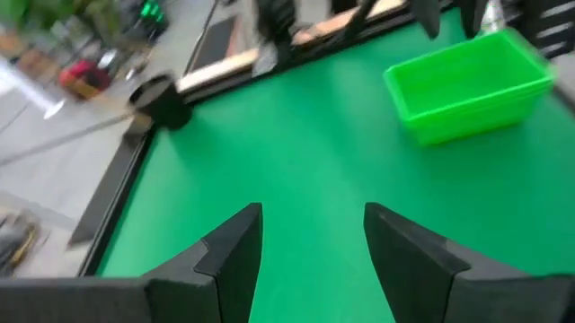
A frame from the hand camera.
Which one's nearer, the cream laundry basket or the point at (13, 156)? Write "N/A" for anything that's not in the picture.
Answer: N/A
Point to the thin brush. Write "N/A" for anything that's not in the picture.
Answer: N/A
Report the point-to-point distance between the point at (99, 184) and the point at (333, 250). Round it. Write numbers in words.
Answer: Two hundred sixty-five centimetres
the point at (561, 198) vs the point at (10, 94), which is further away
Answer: The point at (10, 94)
